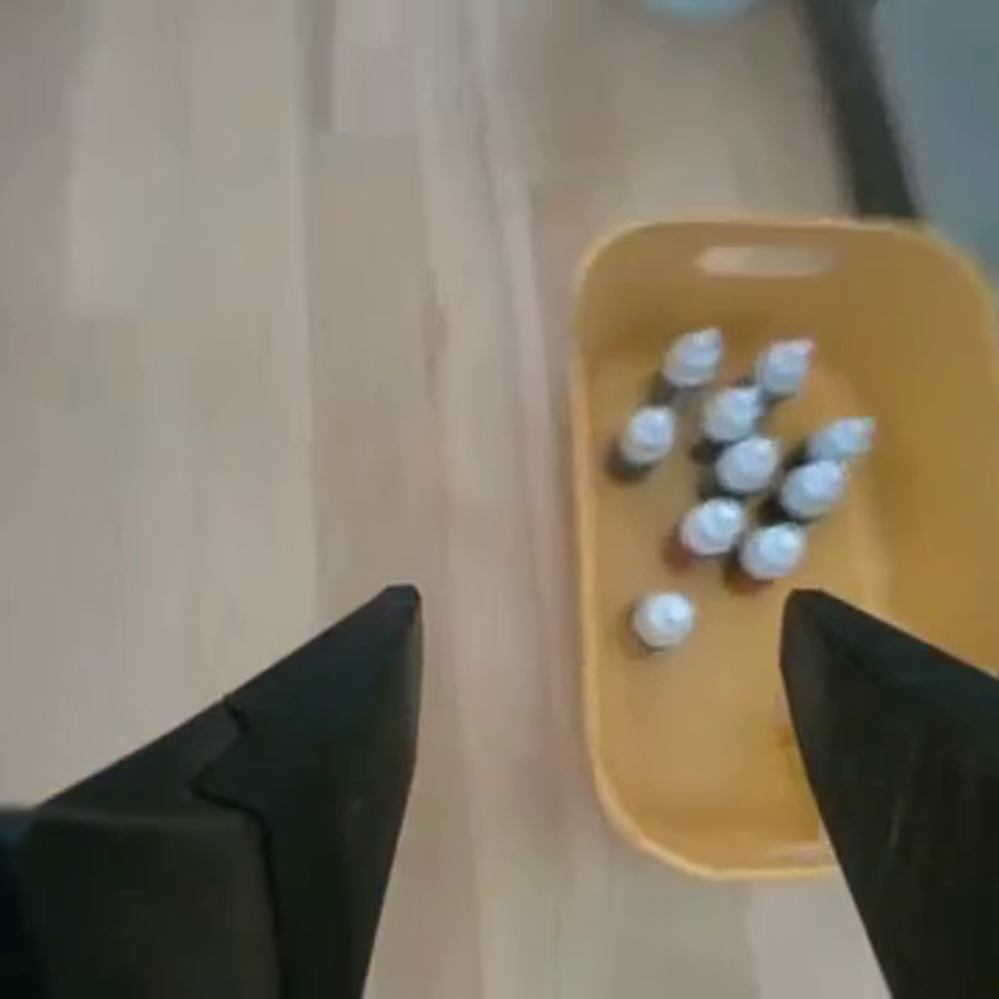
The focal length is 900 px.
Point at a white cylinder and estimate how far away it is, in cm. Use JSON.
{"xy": [745, 467], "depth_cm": 31.2}
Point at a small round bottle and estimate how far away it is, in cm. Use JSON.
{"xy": [664, 609], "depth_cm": 29.3}
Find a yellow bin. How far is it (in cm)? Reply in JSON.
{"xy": [931, 553], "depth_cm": 31.5}
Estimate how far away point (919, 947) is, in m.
0.075
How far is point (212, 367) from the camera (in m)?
0.346
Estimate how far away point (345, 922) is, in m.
0.086
